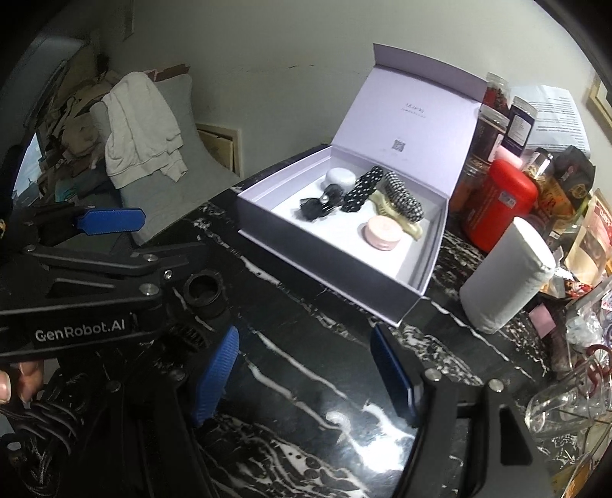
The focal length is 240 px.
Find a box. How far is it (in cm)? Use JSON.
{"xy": [411, 118], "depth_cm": 31.6}
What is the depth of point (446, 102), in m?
0.29
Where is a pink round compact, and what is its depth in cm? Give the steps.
Location: (383, 232)
Edge pixels: (366, 223), (398, 242)
Apparent size = √((398 − 366)² + (242 − 223)²) = 37 px
Physical size ≈ 4.8 cm
Depth = focal length × physical size / apparent size = 240 × 4.8 / 37 = 31.1 cm
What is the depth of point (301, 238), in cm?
23.3
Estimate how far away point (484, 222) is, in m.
0.30
